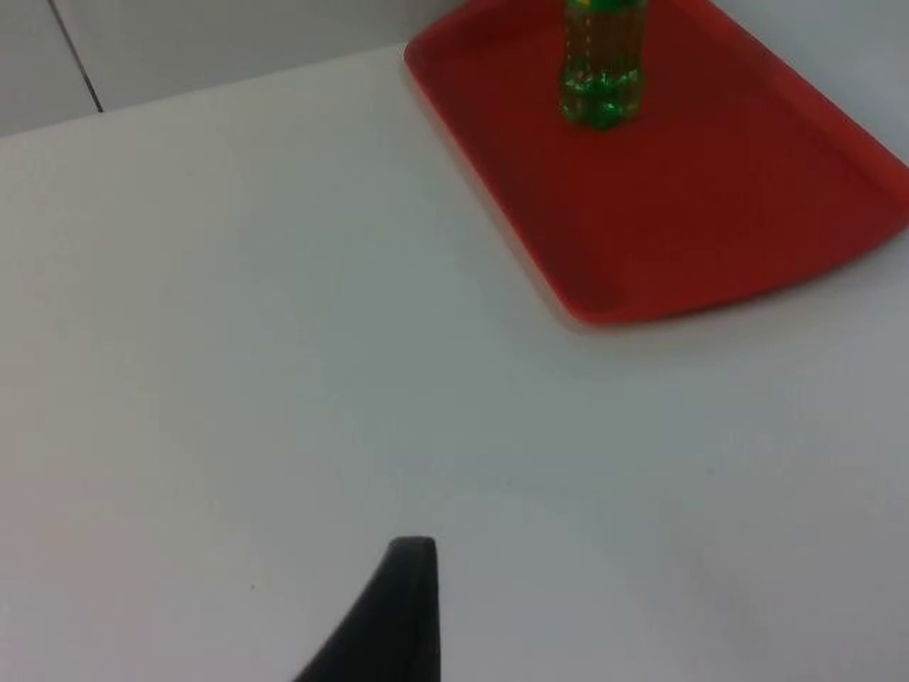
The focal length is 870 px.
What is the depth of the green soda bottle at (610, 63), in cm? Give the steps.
True span ≈ 5.4 cm
Opposite edges: (566, 62), (641, 65)
Span in the image = √((641 − 566)² + (65 − 62)²) = 75 px
Distance from the camera = focal length × true span ÷ span in the image = 870 × 5.4 ÷ 75 = 62.6 cm
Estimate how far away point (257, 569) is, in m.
0.439
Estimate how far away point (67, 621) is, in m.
0.428
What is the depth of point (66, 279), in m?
0.586
